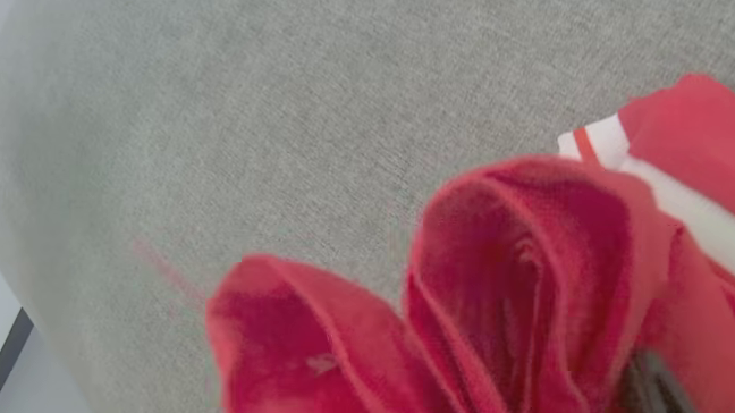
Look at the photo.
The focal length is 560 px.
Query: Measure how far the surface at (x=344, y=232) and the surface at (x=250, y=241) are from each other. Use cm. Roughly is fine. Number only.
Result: 5
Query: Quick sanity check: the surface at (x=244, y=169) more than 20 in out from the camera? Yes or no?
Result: No.
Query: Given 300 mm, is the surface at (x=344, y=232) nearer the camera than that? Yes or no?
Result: Yes.
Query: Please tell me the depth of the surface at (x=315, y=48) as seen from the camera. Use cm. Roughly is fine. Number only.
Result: 23
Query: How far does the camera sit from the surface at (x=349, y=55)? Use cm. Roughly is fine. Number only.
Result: 22
